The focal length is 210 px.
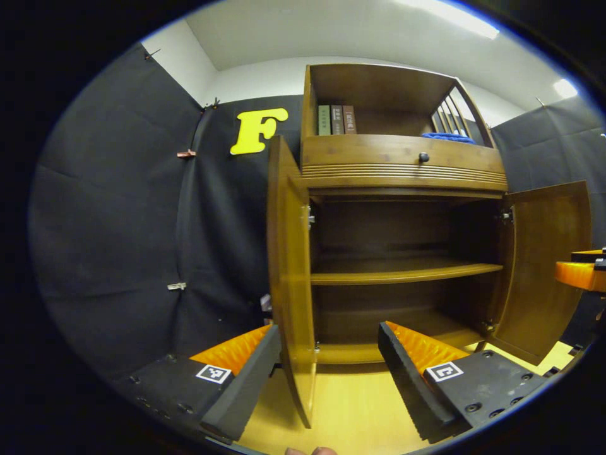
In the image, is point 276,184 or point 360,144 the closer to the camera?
point 276,184

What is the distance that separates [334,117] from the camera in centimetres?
67.2

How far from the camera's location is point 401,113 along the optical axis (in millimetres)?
705

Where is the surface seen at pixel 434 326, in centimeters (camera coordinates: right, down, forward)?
(45.7, 40.6, 52.6)

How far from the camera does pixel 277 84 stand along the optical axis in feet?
3.224

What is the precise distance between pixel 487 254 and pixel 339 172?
50.1 cm

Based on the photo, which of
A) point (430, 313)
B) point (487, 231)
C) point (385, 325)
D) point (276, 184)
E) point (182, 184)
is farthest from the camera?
point (182, 184)

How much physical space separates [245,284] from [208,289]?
0.189 metres

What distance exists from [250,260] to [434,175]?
2.501ft

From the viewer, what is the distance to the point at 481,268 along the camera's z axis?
1.127 ft

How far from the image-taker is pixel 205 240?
864 mm

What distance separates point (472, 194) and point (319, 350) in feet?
2.108

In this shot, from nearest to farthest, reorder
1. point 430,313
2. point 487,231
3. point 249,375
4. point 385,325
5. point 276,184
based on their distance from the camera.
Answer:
1. point 249,375
2. point 385,325
3. point 276,184
4. point 487,231
5. point 430,313

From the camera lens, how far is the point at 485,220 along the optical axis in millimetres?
411

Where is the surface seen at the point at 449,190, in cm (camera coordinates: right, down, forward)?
(32.2, -9.7, 35.7)

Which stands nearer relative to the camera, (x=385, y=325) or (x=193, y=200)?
(x=385, y=325)

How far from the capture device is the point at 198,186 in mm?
877

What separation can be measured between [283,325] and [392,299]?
0.718 meters

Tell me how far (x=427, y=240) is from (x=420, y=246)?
0.040 meters

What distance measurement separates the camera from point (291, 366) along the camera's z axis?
0.542 feet

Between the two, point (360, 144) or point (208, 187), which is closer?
point (360, 144)

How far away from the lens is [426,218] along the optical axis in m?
0.683

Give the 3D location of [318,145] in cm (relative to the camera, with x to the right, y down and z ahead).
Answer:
(3.1, -21.6, 43.4)
